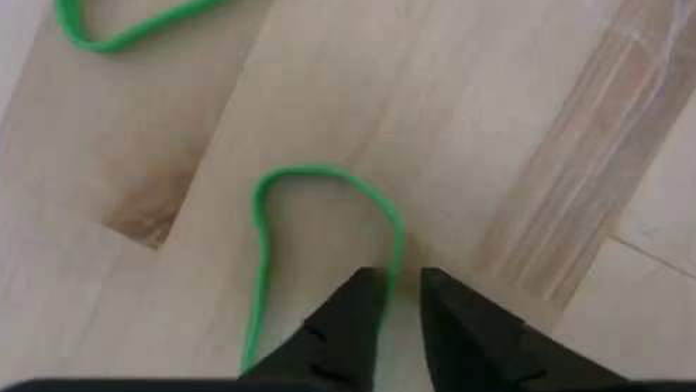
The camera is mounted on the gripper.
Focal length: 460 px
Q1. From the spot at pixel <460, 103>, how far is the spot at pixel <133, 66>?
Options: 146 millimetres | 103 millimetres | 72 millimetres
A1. 72 millimetres

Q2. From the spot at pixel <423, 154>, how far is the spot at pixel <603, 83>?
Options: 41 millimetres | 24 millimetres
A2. 41 millimetres

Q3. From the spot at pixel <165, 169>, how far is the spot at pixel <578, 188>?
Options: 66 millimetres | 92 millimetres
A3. 92 millimetres

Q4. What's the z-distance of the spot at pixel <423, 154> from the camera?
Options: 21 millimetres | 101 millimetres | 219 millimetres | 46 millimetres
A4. 101 millimetres

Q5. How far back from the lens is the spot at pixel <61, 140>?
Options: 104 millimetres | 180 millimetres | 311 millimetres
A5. 104 millimetres

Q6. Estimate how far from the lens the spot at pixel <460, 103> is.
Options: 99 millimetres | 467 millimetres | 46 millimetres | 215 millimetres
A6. 99 millimetres

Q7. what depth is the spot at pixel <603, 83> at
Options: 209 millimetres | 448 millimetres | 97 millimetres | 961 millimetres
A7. 97 millimetres

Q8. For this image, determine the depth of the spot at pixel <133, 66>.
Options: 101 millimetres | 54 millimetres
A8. 101 millimetres

